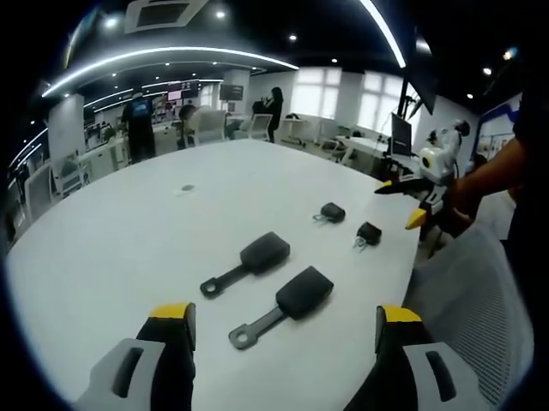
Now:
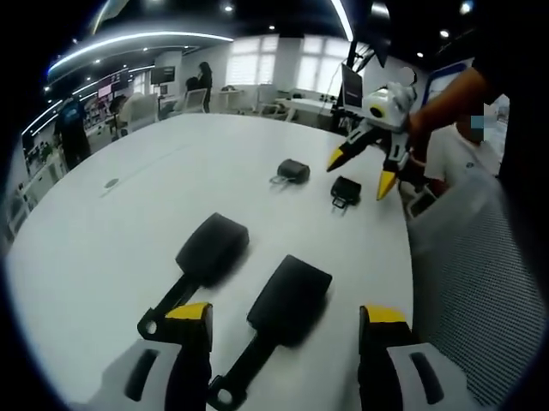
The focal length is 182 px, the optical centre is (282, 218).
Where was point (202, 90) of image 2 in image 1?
[267, 115]
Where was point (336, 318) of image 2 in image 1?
[331, 314]
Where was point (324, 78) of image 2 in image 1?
[383, 117]
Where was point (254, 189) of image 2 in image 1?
[300, 220]
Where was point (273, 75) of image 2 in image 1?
[335, 109]
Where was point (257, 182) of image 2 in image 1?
[304, 216]
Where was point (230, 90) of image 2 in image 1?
[294, 118]
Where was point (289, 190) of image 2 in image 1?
[326, 226]
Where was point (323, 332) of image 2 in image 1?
[320, 319]
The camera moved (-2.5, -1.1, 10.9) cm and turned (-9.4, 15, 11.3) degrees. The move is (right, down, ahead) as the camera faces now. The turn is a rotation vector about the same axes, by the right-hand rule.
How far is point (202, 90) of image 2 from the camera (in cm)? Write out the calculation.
In image 1: (267, 115)
Lens distortion: too large to triangulate
Depth ≈ 211.2 cm
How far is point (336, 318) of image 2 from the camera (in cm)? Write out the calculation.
In image 1: (331, 314)
Lens distortion: too large to triangulate
Depth ≈ 15.6 cm
